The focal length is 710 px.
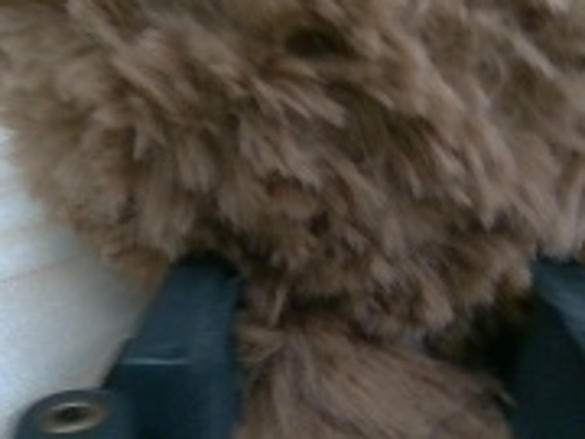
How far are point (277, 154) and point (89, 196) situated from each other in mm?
28

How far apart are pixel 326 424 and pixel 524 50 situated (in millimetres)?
51

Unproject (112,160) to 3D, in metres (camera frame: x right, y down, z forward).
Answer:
(-0.022, -0.007, 0.087)

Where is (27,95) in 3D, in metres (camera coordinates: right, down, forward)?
(-0.033, -0.015, 0.090)

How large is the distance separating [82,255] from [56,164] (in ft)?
0.152

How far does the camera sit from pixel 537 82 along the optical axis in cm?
8.1

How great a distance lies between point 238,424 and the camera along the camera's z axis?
9.2 centimetres

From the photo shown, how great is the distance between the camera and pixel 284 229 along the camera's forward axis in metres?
0.085

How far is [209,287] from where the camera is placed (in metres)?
0.086

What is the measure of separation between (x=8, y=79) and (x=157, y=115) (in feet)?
0.074

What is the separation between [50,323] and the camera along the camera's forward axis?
127mm

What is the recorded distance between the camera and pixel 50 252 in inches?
5.34

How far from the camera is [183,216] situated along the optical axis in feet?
0.292

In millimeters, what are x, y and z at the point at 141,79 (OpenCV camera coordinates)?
(-17, -16, 81)

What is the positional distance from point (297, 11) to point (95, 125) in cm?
2.8

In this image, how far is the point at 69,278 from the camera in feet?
0.438

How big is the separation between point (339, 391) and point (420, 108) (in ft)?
0.123

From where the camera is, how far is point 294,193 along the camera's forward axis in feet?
0.271
